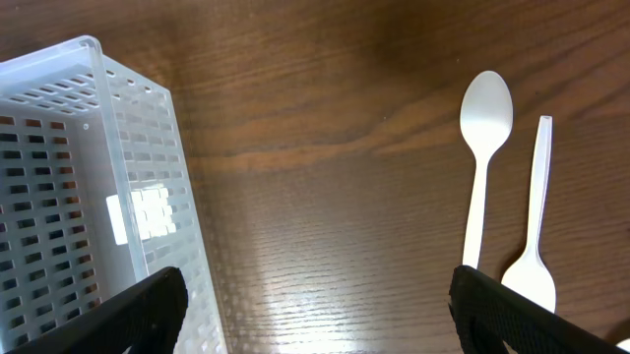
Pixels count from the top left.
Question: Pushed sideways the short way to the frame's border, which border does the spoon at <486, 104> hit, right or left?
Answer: Right

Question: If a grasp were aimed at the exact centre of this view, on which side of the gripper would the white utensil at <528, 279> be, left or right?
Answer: Right

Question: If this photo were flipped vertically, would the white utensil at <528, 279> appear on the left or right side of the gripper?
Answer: Right

